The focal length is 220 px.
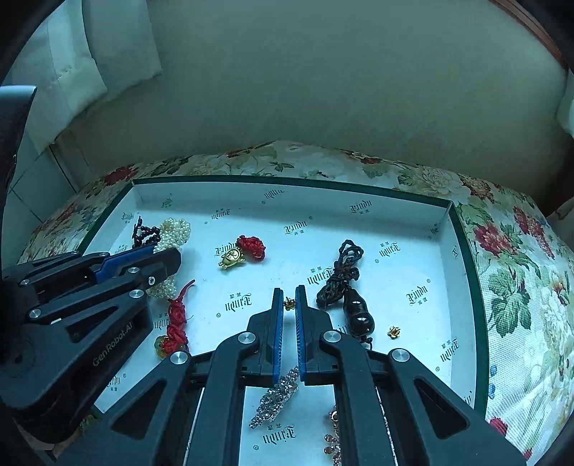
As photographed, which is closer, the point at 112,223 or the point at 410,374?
the point at 410,374

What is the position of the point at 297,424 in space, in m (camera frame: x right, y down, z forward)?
(0.005, 0.102, 0.090)

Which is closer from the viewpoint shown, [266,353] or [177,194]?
[266,353]

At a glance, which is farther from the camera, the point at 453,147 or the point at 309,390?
the point at 453,147

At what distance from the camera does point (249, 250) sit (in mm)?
162

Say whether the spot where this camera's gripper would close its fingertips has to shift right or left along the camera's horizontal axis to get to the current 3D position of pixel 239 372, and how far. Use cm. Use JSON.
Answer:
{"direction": "left", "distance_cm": 1.8}

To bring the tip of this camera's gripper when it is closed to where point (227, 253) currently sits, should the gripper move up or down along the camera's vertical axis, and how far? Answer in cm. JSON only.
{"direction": "up", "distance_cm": 2.6}

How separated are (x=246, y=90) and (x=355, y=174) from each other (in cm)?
22.5

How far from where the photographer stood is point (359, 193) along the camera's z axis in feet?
0.529

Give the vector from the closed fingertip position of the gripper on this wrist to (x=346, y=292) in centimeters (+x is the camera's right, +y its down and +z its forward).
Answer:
(3.4, -0.4, 0.0)

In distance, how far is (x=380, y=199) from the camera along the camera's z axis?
0.159m

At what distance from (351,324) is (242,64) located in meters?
0.363

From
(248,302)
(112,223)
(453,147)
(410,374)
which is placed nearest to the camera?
(410,374)

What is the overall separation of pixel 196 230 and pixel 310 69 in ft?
0.908

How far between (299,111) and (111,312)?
352mm

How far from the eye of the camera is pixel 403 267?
14.8cm

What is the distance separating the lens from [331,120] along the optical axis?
0.313 meters

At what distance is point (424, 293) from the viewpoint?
0.133 m

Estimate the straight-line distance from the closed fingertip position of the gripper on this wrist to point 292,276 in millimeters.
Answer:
26

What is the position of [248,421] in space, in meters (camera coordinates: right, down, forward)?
(-0.023, 0.103, 0.092)

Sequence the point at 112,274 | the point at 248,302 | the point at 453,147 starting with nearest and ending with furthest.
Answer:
the point at 112,274
the point at 248,302
the point at 453,147

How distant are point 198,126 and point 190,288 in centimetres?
32.4

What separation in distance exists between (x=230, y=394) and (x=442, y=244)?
179 millimetres

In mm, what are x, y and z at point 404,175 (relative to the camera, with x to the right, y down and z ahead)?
(149, -84, 248)

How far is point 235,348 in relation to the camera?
0.235 feet

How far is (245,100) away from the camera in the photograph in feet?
0.992

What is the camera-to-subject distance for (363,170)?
241 millimetres
